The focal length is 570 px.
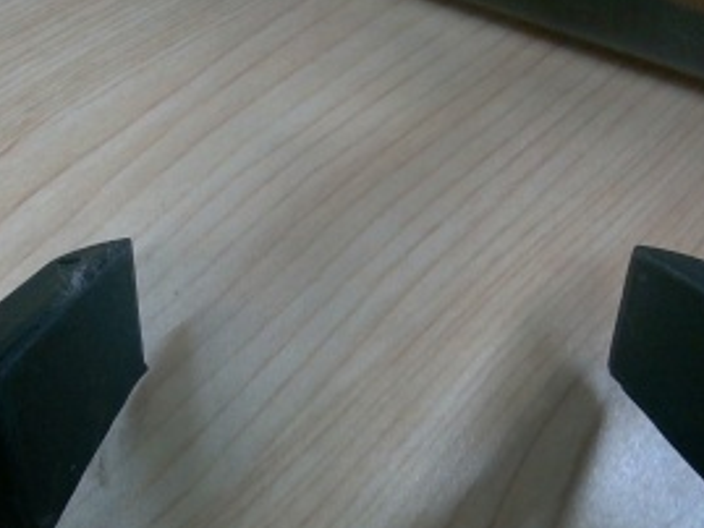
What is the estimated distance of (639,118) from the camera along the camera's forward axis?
0.135 meters

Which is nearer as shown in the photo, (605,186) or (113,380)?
(113,380)

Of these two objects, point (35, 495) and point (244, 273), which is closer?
point (35, 495)

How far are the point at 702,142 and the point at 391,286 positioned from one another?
8.2cm

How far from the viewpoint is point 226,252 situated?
0.373 feet

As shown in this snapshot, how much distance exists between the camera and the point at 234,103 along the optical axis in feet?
0.426

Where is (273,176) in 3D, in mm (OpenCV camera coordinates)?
(-17, -19, 122)

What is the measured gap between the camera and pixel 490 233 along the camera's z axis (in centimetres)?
12.0

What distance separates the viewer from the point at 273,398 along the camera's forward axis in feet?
0.336

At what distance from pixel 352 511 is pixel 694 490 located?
0.194 ft

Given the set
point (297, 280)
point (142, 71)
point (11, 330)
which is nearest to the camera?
point (11, 330)

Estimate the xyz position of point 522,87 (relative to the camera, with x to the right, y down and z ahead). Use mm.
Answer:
(41, -42, 137)

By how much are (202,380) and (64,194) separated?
2.02 inches

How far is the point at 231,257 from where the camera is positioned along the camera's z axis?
0.113m

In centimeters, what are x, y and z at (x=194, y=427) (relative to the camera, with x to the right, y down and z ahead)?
(-2.8, 2.9, 9.9)

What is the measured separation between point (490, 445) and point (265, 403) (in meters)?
0.040

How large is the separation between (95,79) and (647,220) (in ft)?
0.421

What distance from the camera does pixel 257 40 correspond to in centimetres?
13.9

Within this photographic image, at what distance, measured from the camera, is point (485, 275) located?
0.115 m

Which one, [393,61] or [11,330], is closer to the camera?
[11,330]

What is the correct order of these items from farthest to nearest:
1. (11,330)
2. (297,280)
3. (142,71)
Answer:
(142,71) > (297,280) > (11,330)

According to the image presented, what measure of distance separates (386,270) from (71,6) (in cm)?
10.7

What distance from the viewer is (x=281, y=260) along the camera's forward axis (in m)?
0.114
